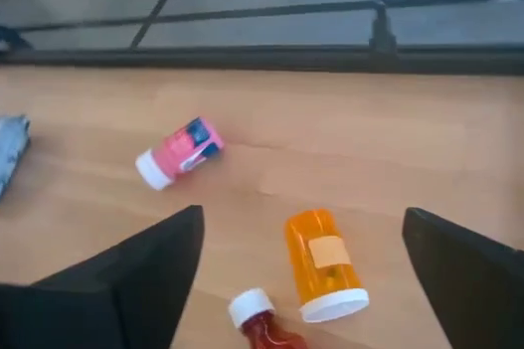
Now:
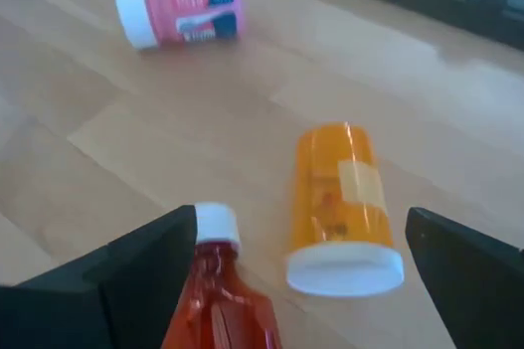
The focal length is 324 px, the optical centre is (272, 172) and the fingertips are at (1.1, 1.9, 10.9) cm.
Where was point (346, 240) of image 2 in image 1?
[331, 291]
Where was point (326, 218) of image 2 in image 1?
[317, 279]
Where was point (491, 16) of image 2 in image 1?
[393, 60]
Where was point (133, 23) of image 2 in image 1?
[151, 176]
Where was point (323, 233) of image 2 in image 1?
[317, 290]
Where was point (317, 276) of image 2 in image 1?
[320, 313]
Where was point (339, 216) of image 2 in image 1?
[323, 276]
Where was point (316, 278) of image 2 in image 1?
[320, 314]
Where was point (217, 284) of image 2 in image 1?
[269, 340]
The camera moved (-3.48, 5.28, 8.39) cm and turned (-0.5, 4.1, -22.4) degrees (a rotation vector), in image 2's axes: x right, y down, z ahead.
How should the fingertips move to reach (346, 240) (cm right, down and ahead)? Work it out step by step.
In image 1: (331, 291)
Lens distortion: small
Corrected for the turn = (331, 291) rotated by (0.5, -4.1, 22.4) degrees = (259, 296)
Disparity in x = 259 − 346 = -87 px
Pixels from centre = 259 − 272 = -13 px
Depth = (focal length × move right − pixels from centre × move ahead) / disparity = (324 × (-3.48) − (-13) × 8.39) / (-87) = (-1127.52 − (-109.07)) / (-87) = -1018.45 / (-87) = 11.7 cm
Right of the camera = (x − centre x) × depth / focal length = (346 − 272) × 11.7 / 324 = 2.7 cm
Down from the camera = (y − centre y) × depth / focal length = (240 − 172) × 11.7 / 324 = 2.5 cm
From the fingertips = (right, down, depth) − fingertips = (2.7, 2.5, 11.7) − (1.1, 1.9, 10.9) = (1.6, 0.6, 0.8) cm
Would closing now pinch that exact spot? maybe
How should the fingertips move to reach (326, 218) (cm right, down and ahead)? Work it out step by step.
In image 1: (317, 279)
Lens distortion: small
Corrected for the turn = (317, 279) rotated by (0.5, -4.1, 22.4) degrees = (251, 280)
Disparity in x = 251 − 326 = -75 px
Pixels from centre = 251 − 272 = -21 px
Depth = (focal length × move right − pixels from centre × move ahead) / disparity = (324 × (-3.48) − (-21) × 8.39) / (-75) = (-1127.52 − (-176.19)) / (-75) = -951.33 / (-75) = 12.7 cm
Right of the camera = (x − centre x) × depth / focal length = (326 − 272) × 12.7 / 324 = 2.1 cm
Down from the camera = (y − centre y) × depth / focal length = (218 − 172) × 12.7 / 324 = 1.8 cm
From the fingertips = (right, down, depth) − fingertips = (2.1, 1.8, 12.7) − (1.1, 1.9, 10.9) = (1.0, -0.1, 1.8) cm
Would closing now pinch that exact spot? no
